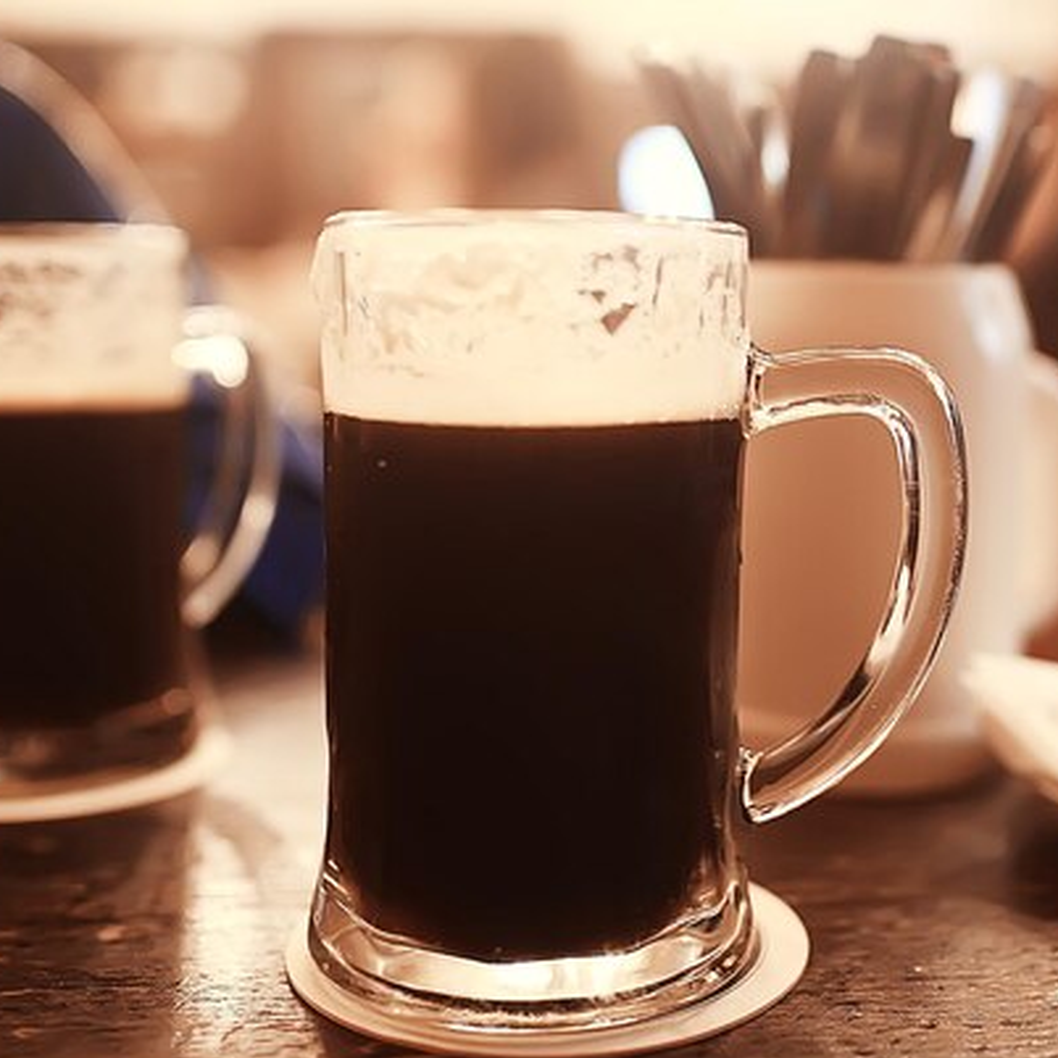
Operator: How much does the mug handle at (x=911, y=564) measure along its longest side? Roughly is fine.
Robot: 9 centimetres
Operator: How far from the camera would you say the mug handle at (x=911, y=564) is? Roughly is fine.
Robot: 57 centimetres
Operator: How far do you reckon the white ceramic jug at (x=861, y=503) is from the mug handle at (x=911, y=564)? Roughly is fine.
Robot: 10 centimetres
